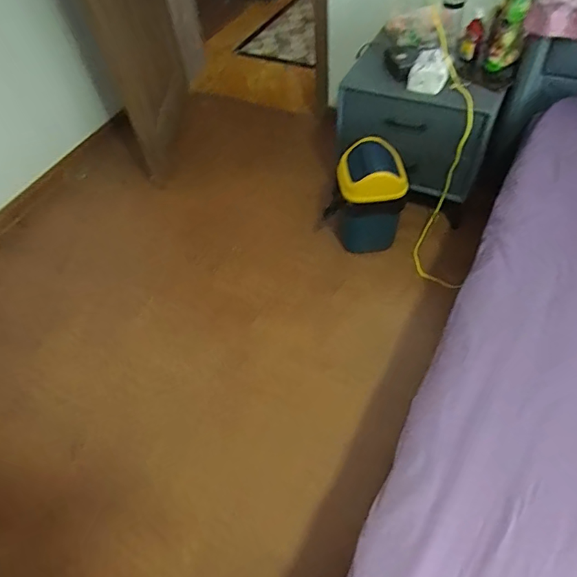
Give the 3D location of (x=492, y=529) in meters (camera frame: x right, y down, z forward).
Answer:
(0.326, 0.388, 0.732)

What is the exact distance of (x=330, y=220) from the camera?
159.8 cm

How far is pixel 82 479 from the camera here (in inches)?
52.16

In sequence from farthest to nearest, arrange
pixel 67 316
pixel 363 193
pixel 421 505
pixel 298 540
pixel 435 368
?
pixel 67 316 > pixel 363 193 > pixel 298 540 > pixel 435 368 > pixel 421 505

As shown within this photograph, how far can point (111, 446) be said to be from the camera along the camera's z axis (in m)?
1.365

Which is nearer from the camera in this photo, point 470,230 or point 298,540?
point 298,540

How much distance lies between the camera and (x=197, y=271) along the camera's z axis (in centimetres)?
165.7

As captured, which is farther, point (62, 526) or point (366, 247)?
point (366, 247)

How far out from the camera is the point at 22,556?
47.43 inches

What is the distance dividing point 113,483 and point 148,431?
0.570 feet

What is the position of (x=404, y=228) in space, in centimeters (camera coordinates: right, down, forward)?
(43.3, -22.2, 173.1)

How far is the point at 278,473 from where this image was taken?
4.178 ft

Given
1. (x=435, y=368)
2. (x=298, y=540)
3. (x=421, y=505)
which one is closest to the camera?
(x=421, y=505)

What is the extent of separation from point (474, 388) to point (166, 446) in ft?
2.972

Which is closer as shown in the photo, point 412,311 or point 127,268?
point 412,311

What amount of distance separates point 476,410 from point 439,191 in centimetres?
98.5

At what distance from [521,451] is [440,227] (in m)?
1.019

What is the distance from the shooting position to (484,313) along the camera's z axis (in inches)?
37.66

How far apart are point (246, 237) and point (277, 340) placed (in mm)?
498

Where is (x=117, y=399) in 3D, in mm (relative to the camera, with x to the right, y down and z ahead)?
(-548, 356, 1424)

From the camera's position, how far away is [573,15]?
1312mm

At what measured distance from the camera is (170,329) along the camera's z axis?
1508 millimetres

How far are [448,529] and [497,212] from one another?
797 millimetres
